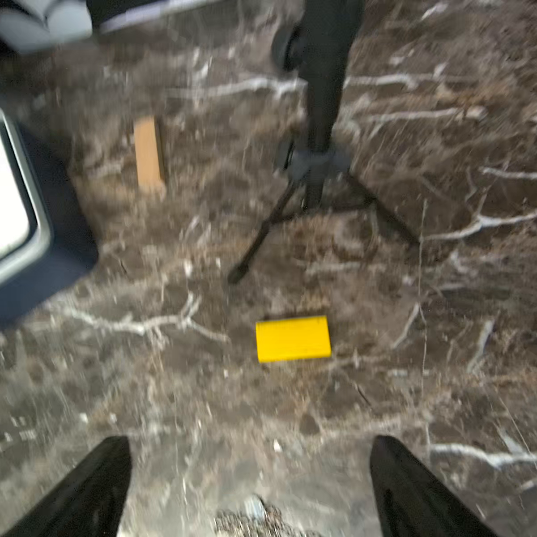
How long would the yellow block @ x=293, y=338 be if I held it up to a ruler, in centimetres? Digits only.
5.8
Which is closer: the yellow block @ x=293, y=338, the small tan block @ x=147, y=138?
yellow block
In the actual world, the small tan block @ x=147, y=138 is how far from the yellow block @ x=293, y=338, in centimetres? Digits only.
24.4
